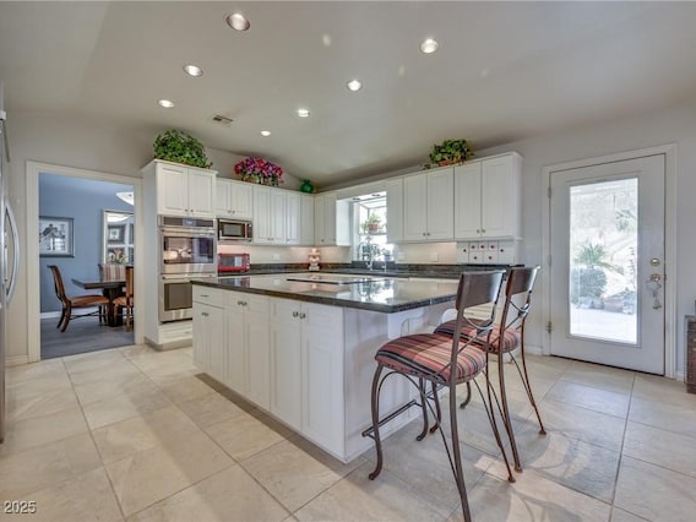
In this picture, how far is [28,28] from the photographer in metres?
2.36

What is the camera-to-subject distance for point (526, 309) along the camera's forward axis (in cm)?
182

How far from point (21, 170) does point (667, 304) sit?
6432 millimetres

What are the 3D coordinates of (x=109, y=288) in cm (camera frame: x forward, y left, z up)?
(529, 369, -43)

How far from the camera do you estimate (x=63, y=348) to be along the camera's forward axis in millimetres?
4130

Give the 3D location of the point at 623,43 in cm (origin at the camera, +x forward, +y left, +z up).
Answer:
(232, -198, 156)

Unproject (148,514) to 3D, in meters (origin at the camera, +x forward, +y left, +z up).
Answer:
(1.46, 0.85, -1.09)

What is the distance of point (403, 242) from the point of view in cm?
456

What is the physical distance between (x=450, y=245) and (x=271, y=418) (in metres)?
3.16

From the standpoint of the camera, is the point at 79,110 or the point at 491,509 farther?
the point at 79,110

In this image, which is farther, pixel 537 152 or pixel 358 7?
pixel 537 152

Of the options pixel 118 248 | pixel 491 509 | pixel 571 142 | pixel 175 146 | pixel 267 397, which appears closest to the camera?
pixel 491 509

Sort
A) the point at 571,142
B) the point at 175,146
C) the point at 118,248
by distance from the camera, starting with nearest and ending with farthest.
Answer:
the point at 571,142 → the point at 175,146 → the point at 118,248

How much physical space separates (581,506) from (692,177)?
2.96 m

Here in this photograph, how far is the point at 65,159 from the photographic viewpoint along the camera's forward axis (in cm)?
380

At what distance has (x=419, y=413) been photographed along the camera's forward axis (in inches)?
89.1

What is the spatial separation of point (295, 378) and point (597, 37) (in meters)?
3.10

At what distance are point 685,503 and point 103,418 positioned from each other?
3294mm

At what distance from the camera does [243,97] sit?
11.2 ft

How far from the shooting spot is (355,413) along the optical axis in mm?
1778

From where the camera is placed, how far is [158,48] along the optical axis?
2.65 meters

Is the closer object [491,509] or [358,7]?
[491,509]

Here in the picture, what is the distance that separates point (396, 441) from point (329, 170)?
435 cm
